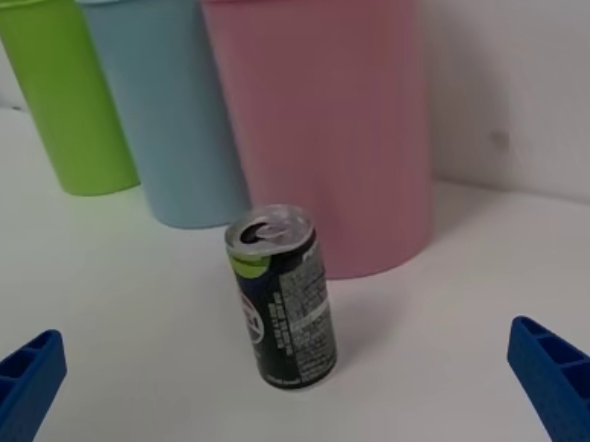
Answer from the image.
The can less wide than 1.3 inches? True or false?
False
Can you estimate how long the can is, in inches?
4.4 inches
